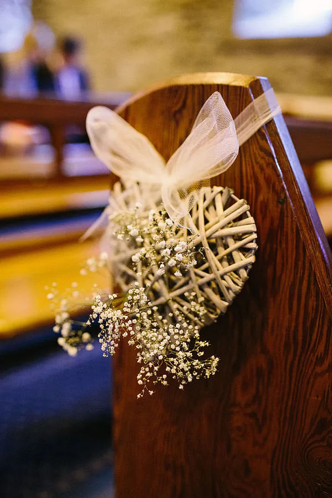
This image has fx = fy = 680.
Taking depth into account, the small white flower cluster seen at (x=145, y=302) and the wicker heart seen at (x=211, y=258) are 0.117 metres apart.
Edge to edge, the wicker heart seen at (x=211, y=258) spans 0.201 metres.
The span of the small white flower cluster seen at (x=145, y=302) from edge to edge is 0.204 metres.
